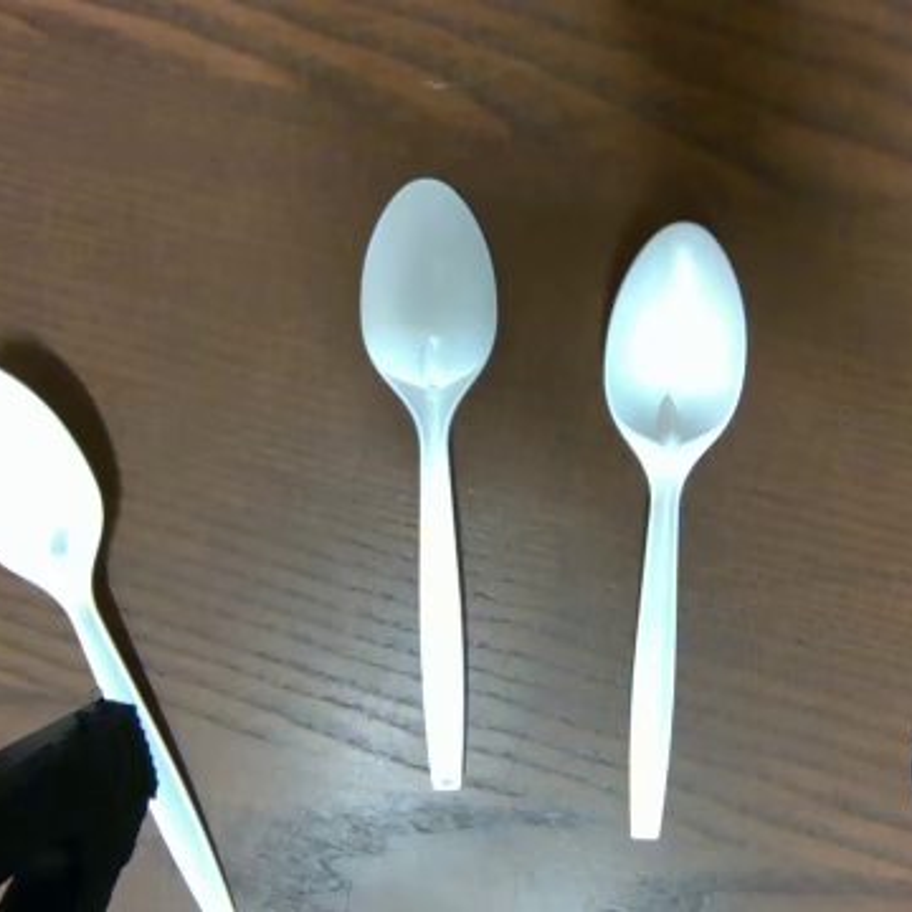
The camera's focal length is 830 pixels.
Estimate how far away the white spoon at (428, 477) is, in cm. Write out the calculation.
Physical span: about 16.4 cm
Edges: (428, 181), (428, 766)
Apparent span = 766 - 181 = 585 px
Depth = focal length * physical span / apparent span = 830 * 16.4 / 585 = 23.3 cm
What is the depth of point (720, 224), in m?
0.230
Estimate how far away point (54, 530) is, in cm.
22.5
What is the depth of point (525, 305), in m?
0.230
